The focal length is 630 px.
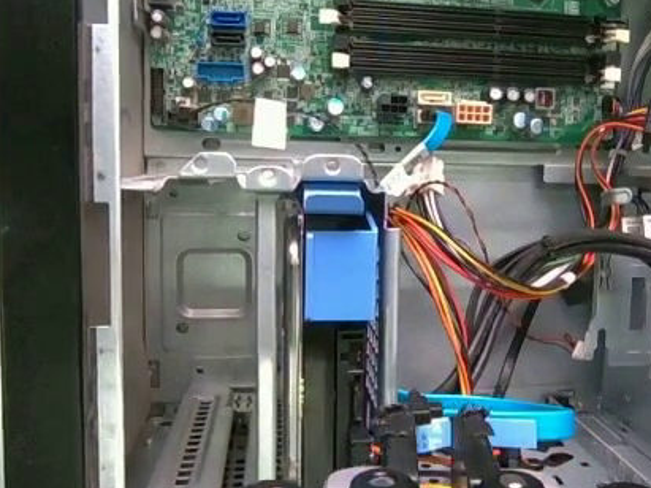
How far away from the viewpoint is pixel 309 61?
31.9cm

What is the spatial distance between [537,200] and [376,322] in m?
0.192

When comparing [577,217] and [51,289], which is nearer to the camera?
[51,289]

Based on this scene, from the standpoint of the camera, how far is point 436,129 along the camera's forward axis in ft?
0.925

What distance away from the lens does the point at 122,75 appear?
28.4cm

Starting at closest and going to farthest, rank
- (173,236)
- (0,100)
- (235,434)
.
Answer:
(0,100), (235,434), (173,236)

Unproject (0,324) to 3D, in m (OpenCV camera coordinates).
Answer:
(-0.080, 0.020, 0.165)

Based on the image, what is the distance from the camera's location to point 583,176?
1.100 ft

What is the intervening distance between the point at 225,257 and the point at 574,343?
0.685 ft

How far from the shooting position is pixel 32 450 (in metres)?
0.169

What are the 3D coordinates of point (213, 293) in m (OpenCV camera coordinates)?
(-0.060, 0.026, 0.347)

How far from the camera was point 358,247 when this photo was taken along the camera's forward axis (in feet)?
0.615

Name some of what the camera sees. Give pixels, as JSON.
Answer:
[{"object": "thin blue cable", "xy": [518, 420]}]

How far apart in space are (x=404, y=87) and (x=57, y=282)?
0.703ft

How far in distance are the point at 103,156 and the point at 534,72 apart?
0.792 ft

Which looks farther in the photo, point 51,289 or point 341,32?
point 341,32

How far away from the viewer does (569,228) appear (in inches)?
13.99

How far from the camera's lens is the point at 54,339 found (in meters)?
0.167
